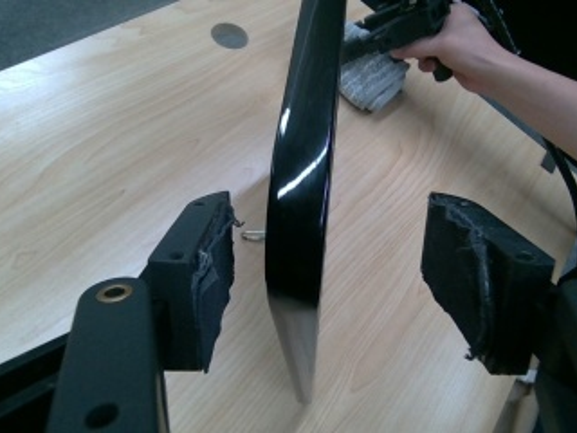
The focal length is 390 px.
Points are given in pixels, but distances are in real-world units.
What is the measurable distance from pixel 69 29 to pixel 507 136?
1.36 meters

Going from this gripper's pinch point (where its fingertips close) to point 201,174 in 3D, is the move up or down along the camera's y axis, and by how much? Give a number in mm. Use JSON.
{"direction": "up", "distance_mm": 46}

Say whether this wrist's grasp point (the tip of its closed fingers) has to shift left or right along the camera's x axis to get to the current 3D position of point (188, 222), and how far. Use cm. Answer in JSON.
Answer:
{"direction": "left", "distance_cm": 3.3}

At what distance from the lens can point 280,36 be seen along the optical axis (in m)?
0.54

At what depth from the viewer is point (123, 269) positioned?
0.34 metres

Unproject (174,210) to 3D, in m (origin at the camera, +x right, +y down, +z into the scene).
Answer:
(-0.111, -0.006, 0.382)

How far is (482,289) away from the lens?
0.08 m

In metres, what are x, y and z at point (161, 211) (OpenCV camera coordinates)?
(-0.122, -0.004, 0.378)

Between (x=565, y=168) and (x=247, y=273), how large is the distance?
44.0 cm

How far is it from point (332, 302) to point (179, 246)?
12.58 inches

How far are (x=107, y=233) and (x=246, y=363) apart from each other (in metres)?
0.17

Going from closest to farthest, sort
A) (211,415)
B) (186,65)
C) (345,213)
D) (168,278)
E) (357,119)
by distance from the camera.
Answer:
(168,278)
(211,415)
(345,213)
(186,65)
(357,119)

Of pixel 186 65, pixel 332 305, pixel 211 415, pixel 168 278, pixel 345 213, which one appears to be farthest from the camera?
pixel 186 65

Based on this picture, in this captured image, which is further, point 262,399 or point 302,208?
point 262,399

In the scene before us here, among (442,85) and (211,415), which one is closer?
(211,415)

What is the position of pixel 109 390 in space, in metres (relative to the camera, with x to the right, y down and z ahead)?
(-0.023, 0.022, 0.050)

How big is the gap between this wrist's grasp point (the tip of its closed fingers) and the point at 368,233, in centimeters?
32.8

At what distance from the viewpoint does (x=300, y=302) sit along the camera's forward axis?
10.0 cm

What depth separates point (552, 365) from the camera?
0.07 metres

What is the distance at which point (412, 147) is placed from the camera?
50.7 centimetres

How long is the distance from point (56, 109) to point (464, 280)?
0.43 m

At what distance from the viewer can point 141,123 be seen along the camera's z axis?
0.42 metres

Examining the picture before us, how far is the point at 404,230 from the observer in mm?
445

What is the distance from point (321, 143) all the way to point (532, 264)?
50 mm

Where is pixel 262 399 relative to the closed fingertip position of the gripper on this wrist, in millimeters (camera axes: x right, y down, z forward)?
(-32, 151, 214)

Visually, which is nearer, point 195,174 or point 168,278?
point 168,278

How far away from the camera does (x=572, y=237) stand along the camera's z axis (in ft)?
1.68
